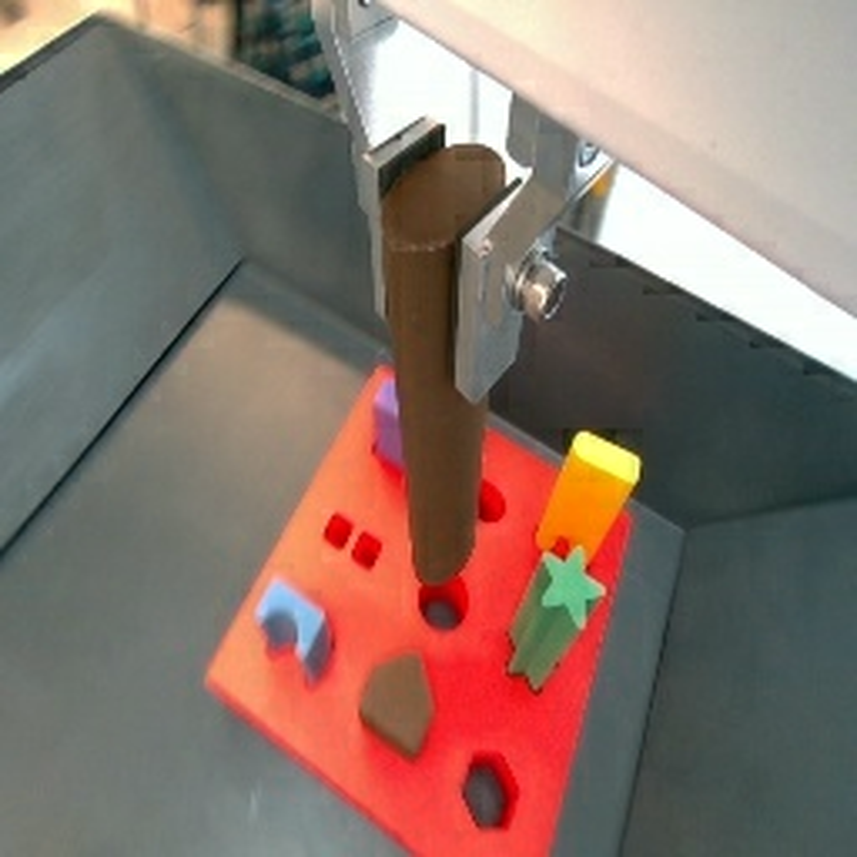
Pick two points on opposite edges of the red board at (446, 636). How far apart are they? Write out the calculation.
Real span: about 22.8 cm
Edge pixels: (281, 543), (584, 715)
Apparent span = sqrt((584 - 281)^2 + (715 - 543)^2) = 348 px
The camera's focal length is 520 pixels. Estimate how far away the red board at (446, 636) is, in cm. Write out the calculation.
Depth = focal length * real span / apparent span = 520 * 22.8 / 348 = 34.1 cm
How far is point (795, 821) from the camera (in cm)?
29.7
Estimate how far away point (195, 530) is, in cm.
43.9
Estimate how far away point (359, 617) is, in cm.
36.5
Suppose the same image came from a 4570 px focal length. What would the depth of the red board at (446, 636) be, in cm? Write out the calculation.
Depth = focal length * real span / apparent span = 4570 * 22.8 / 348 = 299.4 cm
